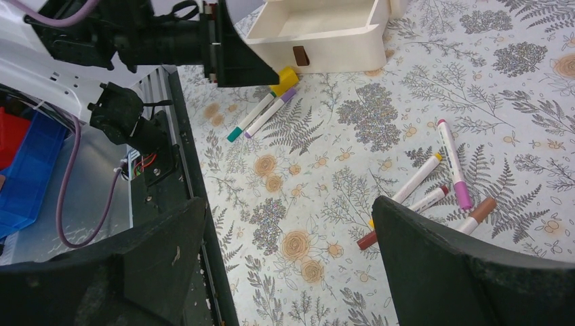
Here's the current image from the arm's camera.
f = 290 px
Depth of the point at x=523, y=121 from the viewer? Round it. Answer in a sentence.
The camera is separated from the point at x=523, y=121 by 0.35 meters.
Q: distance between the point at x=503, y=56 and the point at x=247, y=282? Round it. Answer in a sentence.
A straight line from the point at x=503, y=56 to the point at x=247, y=282 would be 0.47 meters long.
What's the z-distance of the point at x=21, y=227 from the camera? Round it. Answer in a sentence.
Along the camera's viewing axis, the point at x=21, y=227 is 0.69 meters out.
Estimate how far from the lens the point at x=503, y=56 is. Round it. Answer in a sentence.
The point at x=503, y=56 has a depth from the camera of 0.40 meters.
